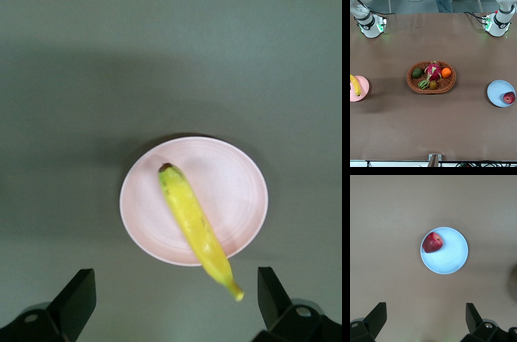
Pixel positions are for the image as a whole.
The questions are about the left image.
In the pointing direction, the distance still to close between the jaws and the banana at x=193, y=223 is 19 centimeters.
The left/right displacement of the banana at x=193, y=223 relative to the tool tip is 1 centimeter right.
